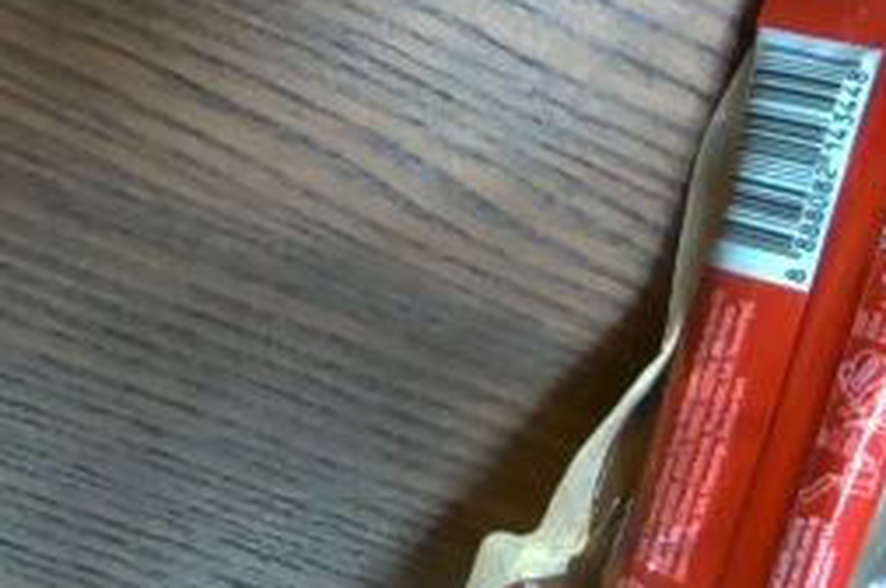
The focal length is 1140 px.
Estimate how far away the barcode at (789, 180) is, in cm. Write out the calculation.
Real span ≈ 3.3 cm
Edges: (767, 283), (821, 40)
Apparent span = sqrt((821 - 767)^2 + (283 - 40)^2) = 249 px
Depth = focal length * real span / apparent span = 1140 * 3.3 / 249 = 15.1 cm
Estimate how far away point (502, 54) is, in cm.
15.8
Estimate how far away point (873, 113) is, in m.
0.14
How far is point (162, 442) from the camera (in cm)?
17.0
